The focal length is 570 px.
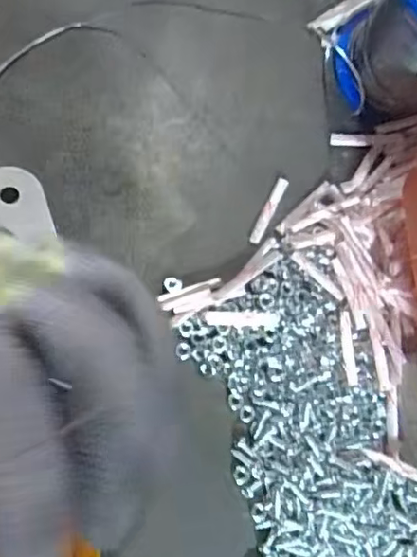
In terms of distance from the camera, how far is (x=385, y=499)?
0.23m

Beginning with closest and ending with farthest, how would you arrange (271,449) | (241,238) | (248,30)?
(271,449), (241,238), (248,30)

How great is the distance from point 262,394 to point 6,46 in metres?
0.19

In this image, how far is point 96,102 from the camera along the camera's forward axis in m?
0.27

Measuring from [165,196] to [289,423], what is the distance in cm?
11.2

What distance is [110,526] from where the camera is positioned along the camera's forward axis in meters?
0.13

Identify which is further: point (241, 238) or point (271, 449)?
point (241, 238)

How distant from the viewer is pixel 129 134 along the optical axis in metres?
0.27

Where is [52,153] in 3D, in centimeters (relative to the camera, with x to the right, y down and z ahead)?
(-7.0, -5.4, 25.6)

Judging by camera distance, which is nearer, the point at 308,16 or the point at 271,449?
the point at 271,449

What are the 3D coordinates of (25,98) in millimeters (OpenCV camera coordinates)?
(-83, -79, 258)

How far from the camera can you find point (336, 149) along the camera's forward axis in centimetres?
28.4

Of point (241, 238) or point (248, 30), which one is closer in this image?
point (241, 238)

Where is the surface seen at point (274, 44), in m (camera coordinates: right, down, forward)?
(0.029, -0.110, 0.296)

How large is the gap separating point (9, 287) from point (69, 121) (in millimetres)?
153

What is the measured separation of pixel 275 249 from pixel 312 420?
2.97 inches

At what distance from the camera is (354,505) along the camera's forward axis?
0.752 feet

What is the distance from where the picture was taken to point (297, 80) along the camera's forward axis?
0.953 feet

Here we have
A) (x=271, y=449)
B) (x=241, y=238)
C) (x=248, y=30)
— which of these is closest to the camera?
(x=271, y=449)

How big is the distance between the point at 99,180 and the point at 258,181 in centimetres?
7.2

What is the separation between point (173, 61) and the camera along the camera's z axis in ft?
0.91

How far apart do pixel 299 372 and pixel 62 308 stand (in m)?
0.14

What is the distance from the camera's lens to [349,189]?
0.905ft
